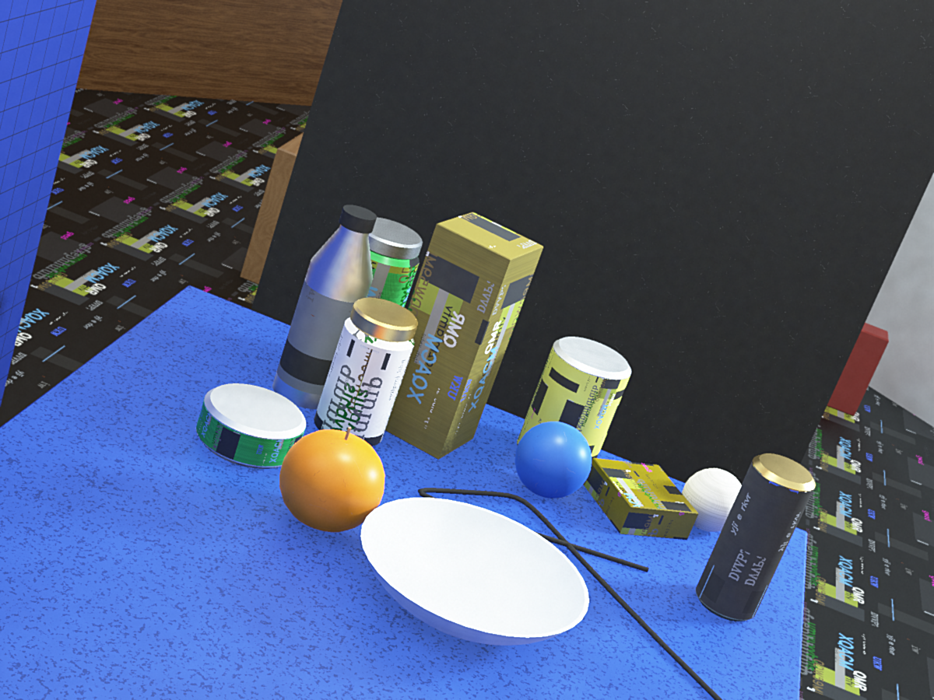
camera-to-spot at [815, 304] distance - 1.78 m
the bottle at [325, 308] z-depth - 1.38 m
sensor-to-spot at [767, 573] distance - 1.30 m
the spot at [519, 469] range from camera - 1.39 m
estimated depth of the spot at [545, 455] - 1.38 m
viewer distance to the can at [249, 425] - 1.28 m
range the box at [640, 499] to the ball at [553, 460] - 0.09 m
